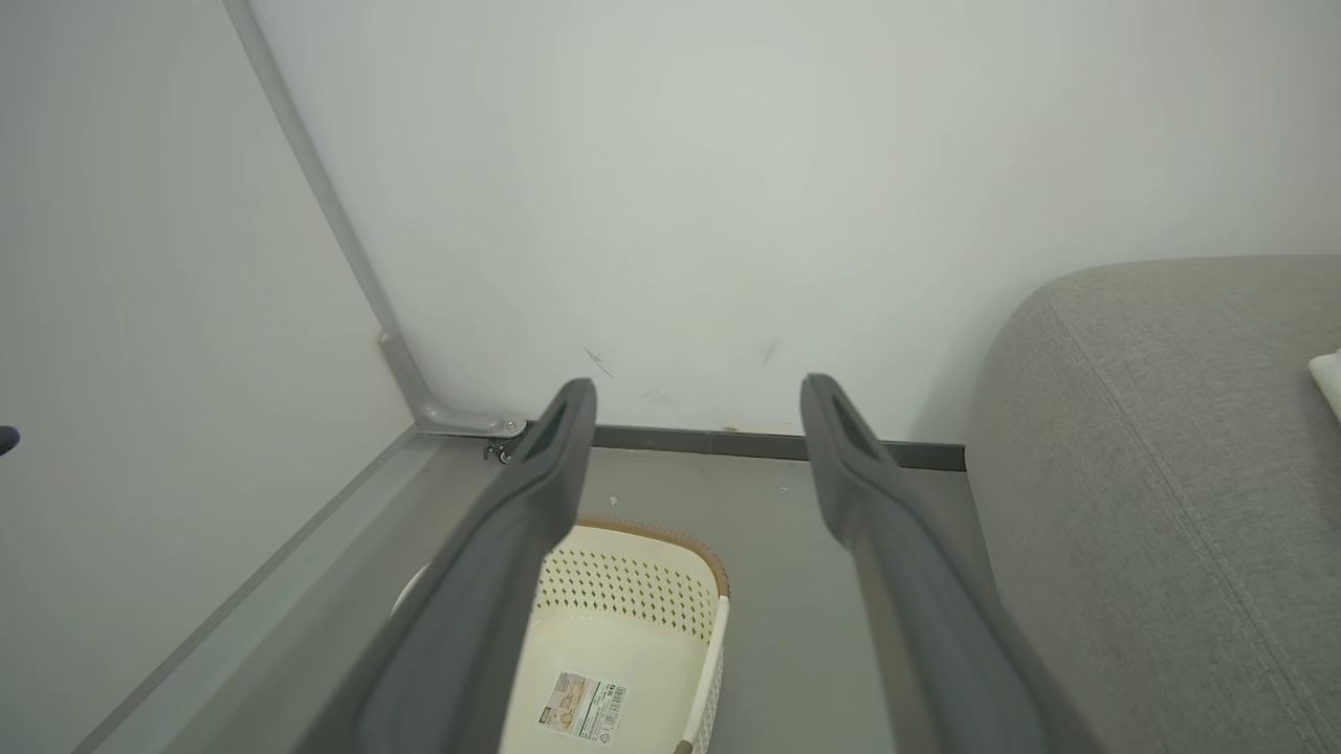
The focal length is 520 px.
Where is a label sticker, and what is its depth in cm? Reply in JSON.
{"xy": [584, 705], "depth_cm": 52.7}
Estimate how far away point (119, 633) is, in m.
0.51
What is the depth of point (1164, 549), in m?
0.25
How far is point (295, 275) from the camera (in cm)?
68.5
